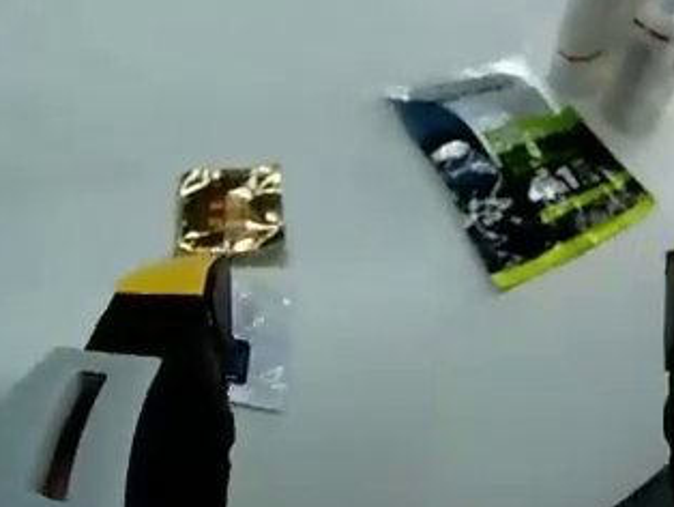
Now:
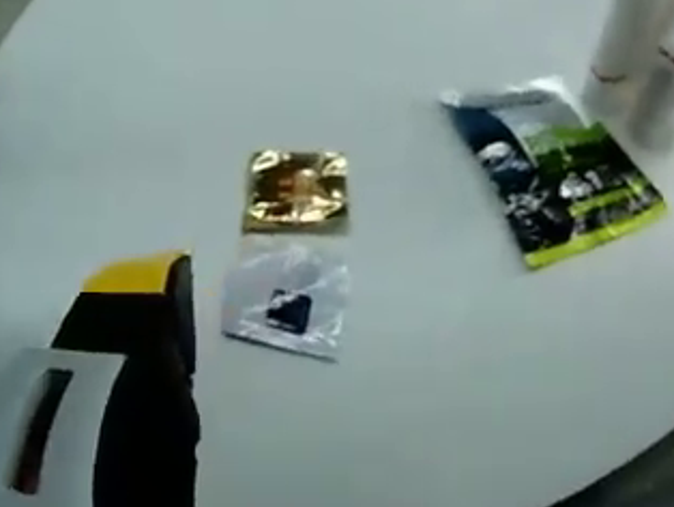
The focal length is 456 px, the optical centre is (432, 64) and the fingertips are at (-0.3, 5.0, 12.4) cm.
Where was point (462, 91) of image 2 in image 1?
[411, 83]
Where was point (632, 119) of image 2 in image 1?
[607, 100]
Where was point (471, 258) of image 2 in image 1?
[430, 280]
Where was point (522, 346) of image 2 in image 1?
[495, 383]
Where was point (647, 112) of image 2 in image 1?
[624, 93]
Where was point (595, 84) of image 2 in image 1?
[563, 65]
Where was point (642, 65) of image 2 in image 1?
[617, 40]
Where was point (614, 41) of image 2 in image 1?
[583, 15]
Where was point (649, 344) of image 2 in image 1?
[635, 365]
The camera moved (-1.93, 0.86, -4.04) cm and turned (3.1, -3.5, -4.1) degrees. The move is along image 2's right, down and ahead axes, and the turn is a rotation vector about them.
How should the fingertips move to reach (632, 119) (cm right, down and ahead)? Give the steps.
Same point in image 1: (607, 100)
Lens distortion: large, but it has little effect on this depth
With the camera's turn undone = (607, 100) rotated by (-3.1, 3.5, 4.1) degrees = (637, 140)
Shift in y = 140 - 119 = 21 px
Pixels from centre = 140 - 64 = 76 px
Depth = (focal length * move down - pixels from centre * move ahead) / shift = (456 * 0.86 - 76 * (-4.04)) / 21 = (392.16 - (-307.04)) / 21 = 699.2 / 21 = 33.3 cm
Right of the camera ~ 15.7 cm
Down from the camera ~ 4.3 cm
Offset = (right, down, depth) - fingertips = (15.7, 4.3, 33.3) - (-0.3, 5.0, 12.4) = (16.0, -0.7, 20.9) cm
If I closed now, would that point be between the fingertips? no
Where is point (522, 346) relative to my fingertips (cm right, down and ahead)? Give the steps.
Same point in image 1: (495, 383)
Lens distortion: too large to triangulate
Depth ~ 19.9 cm
Right of the camera ~ 4.6 cm
Down from the camera ~ 14.5 cm
Offset = (right, down, depth) - fingertips = (4.6, 14.5, 19.9) - (-0.3, 5.0, 12.4) = (4.9, 9.5, 7.5) cm
If I closed now, would that point be between the fingertips? no
